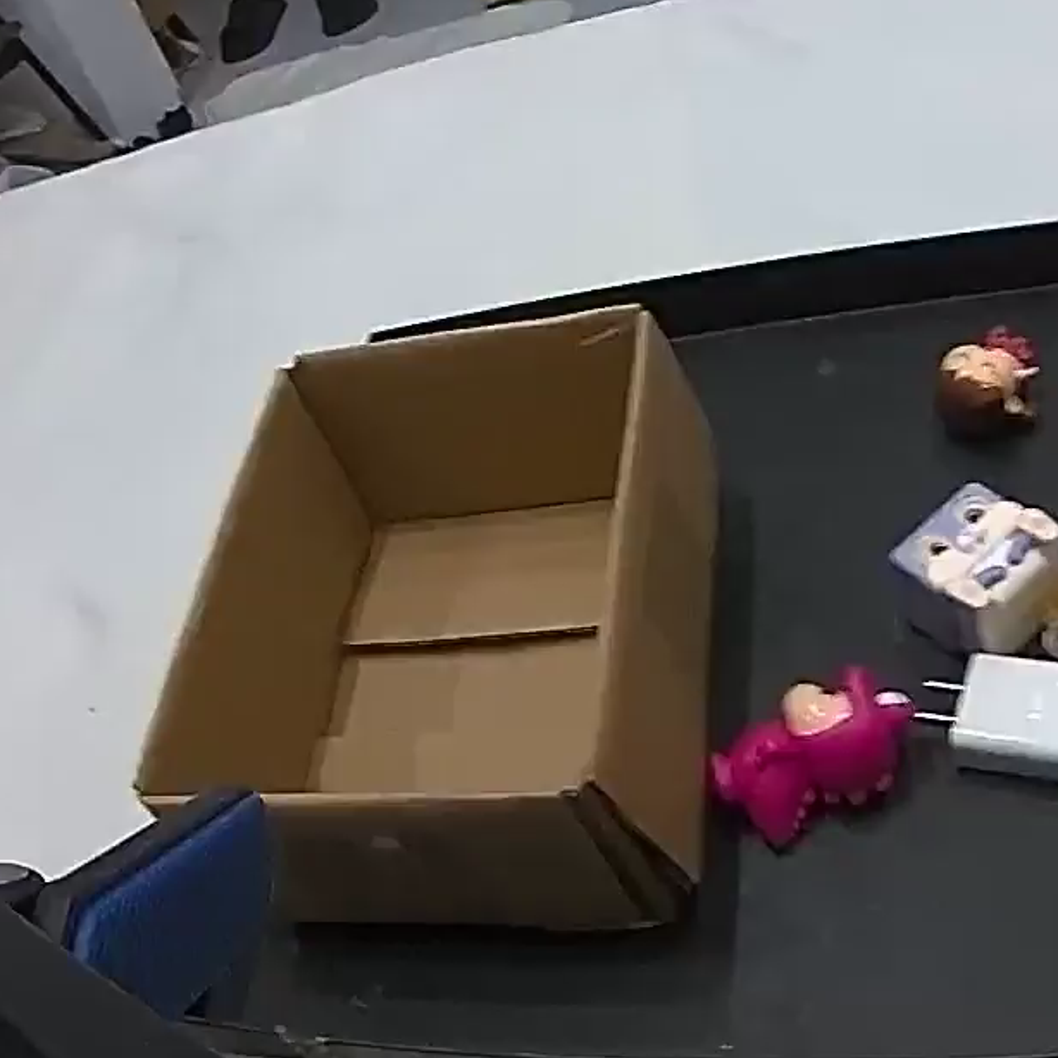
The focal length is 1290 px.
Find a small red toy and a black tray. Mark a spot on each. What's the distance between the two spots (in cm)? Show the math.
Small red toy: pixel (822, 746), depth ≈ 38.5 cm
Black tray: pixel (927, 941), depth ≈ 36.6 cm
Gap across the image ≈ 6.5 cm
Depth gap = 38.5 − 36.6 = 1.9 cm
Straight-line distance = √(gap across the image² + depth gap²) = √(6.5² + 1.9²) = 6.8 cm
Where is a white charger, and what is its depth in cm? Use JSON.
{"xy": [1024, 715], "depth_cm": 38.5}
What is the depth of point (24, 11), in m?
1.72
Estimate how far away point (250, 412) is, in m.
0.65
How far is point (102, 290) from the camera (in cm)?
79.7
